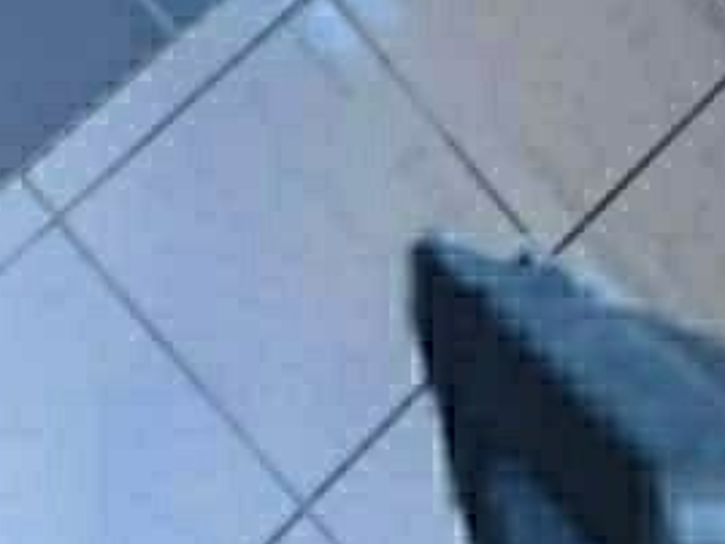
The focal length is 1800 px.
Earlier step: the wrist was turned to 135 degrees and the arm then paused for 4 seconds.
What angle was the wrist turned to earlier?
135 degrees.
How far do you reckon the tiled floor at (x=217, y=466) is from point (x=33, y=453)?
0.14 m.
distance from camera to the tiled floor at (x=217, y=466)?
1.32 m.
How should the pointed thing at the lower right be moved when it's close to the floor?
Slowly, without scraping the surface.
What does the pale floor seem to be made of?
It seems to be made of ceramic or stone tiles.
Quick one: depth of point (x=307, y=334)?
1.35 m.
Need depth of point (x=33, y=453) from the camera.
1.27 m.
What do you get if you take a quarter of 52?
A quarter of 52 is 13.
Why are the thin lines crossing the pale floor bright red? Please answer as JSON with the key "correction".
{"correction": "The lines aren't red; they look dark grey."}
